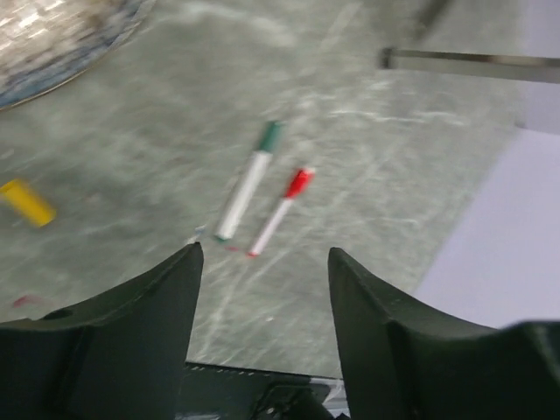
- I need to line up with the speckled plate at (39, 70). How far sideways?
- 12.2 cm to the left, more or less.
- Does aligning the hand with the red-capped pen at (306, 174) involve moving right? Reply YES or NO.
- YES.
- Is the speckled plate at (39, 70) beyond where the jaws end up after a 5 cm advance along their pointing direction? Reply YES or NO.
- YES.
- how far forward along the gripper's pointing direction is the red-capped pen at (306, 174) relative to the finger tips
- Around 17.6 cm forward.
